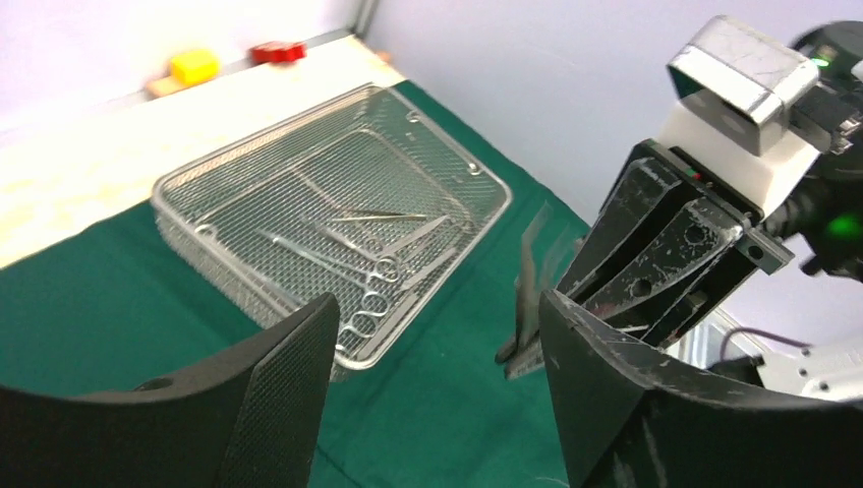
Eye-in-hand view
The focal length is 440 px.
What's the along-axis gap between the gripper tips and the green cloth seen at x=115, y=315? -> 0.108 m
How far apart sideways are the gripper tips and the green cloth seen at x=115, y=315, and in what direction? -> Left: 0.272 m
